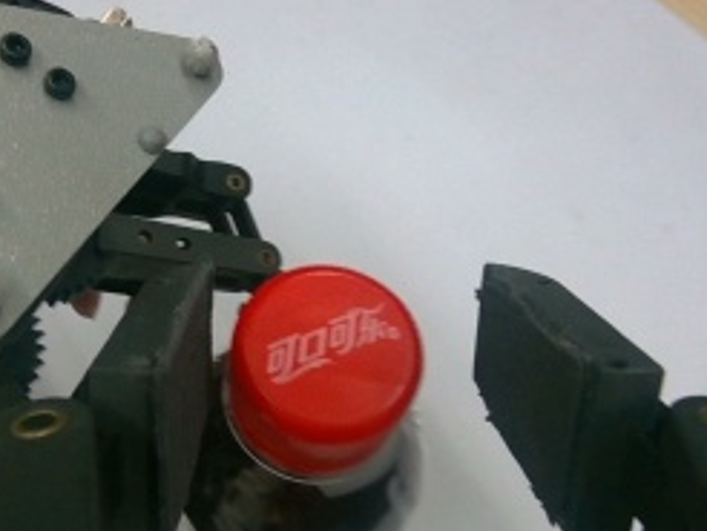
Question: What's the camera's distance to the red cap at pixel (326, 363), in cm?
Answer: Somewhere near 9 centimetres.

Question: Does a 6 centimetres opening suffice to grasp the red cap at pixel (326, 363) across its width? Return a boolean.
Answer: True

